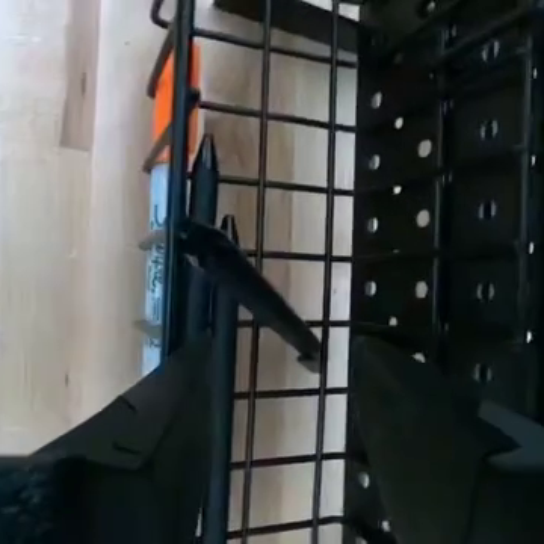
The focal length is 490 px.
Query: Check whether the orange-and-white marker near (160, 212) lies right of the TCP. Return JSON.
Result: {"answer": false}
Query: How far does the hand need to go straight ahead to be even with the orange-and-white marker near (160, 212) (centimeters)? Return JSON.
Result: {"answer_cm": 6.4}
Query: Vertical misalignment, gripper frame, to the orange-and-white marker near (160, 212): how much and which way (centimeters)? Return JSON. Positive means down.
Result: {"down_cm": -1.8}
